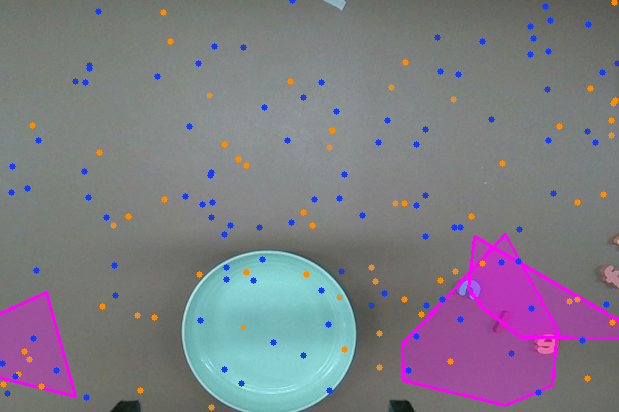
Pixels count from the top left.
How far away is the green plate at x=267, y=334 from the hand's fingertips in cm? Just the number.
33.5
